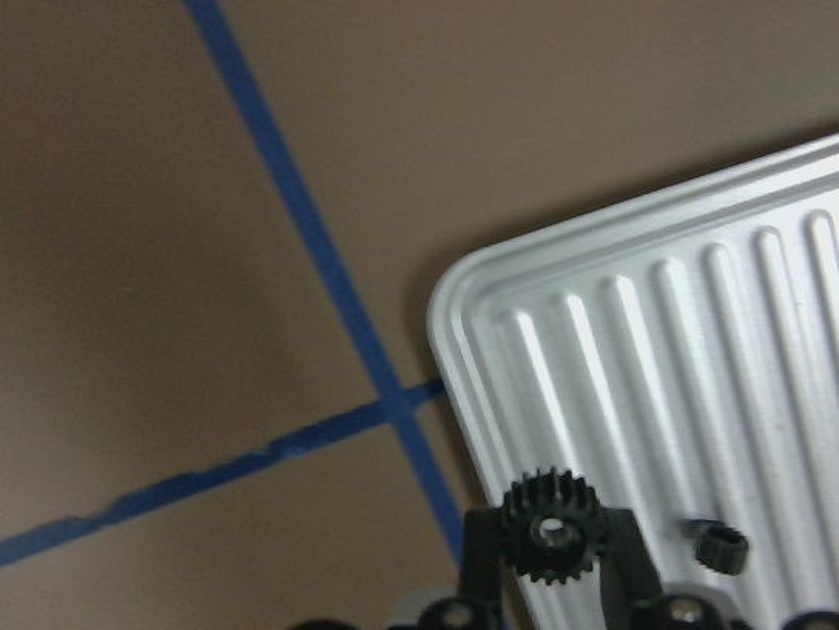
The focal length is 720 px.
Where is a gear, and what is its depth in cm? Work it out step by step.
Position in the image: (552, 524)
Edges: (549, 471), (557, 581)
Span in the image = sqrt((557 - 549)^2 + (581 - 471)^2) = 110 px
Real span ≈ 2.2 cm
Distance = focal length * real span / span in the image = 720 * 2.2 / 110 = 14.4 cm
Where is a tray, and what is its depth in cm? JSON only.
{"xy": [745, 343], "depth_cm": 28.2}
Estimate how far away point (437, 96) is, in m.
0.253
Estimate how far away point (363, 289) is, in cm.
26.5
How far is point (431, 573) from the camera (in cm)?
29.4
